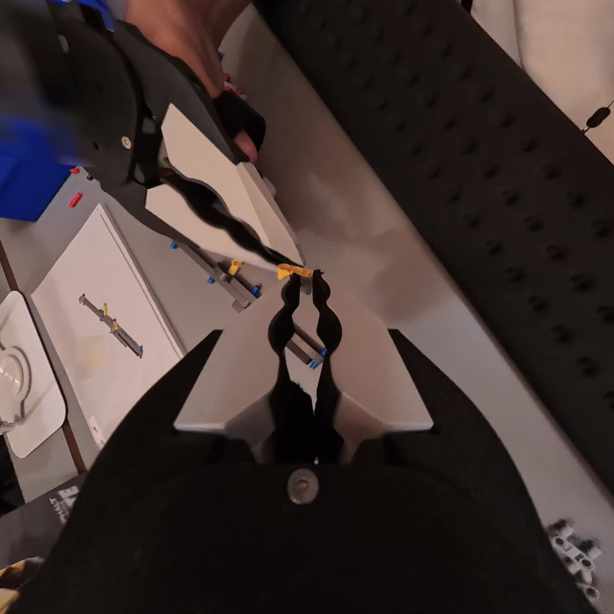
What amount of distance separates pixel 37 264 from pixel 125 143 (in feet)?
1.254

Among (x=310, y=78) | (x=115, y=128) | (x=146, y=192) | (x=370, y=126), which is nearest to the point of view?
(x=115, y=128)

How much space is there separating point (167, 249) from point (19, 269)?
0.989ft

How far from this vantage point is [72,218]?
347 millimetres

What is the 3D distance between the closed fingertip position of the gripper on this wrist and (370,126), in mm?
134

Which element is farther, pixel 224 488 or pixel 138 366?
pixel 138 366

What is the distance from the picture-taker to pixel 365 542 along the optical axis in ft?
0.140

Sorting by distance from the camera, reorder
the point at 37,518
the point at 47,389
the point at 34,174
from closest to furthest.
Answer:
the point at 37,518 < the point at 34,174 < the point at 47,389

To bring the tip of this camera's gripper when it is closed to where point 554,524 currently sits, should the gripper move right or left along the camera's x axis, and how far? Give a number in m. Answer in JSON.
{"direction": "right", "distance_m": 0.165}

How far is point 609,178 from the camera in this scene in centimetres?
14.5

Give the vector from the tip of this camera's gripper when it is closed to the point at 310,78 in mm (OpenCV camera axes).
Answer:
(3, -179, 65)

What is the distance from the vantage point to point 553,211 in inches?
6.05

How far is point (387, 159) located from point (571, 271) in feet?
0.445

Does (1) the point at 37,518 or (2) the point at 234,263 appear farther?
(1) the point at 37,518

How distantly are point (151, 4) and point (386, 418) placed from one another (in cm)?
22.0

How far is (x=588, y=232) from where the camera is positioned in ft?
0.486

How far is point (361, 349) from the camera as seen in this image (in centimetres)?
8.8

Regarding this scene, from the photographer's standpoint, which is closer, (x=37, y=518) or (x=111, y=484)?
(x=111, y=484)

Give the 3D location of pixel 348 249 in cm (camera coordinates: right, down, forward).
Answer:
(3.5, -4.8, 21.7)

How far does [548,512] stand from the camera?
17.3 cm

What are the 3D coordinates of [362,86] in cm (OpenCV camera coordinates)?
(4.2, -16.4, 19.2)

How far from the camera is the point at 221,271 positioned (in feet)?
0.811

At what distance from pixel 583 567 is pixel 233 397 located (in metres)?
0.255

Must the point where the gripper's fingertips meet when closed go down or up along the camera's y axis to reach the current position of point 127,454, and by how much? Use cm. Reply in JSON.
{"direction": "down", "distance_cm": 4.8}

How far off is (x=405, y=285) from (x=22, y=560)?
18.15 inches

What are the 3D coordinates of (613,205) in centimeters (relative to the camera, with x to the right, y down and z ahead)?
(17.2, -5.7, 14.4)

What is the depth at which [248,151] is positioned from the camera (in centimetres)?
15.4
